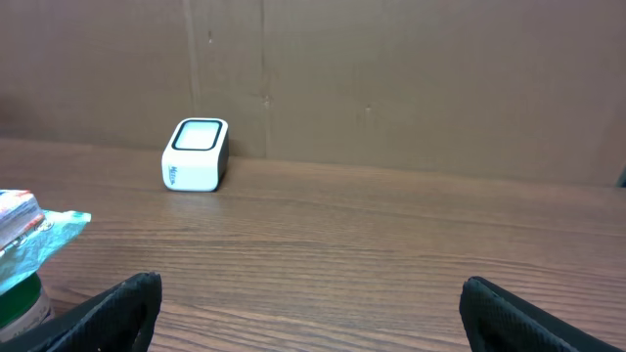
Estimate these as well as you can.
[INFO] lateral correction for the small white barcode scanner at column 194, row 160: left
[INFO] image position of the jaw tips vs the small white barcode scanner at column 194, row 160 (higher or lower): lower
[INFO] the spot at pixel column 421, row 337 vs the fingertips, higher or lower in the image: lower
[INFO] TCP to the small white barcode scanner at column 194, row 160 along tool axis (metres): 0.384
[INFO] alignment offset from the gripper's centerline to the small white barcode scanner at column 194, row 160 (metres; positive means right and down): [-0.183, 0.113]
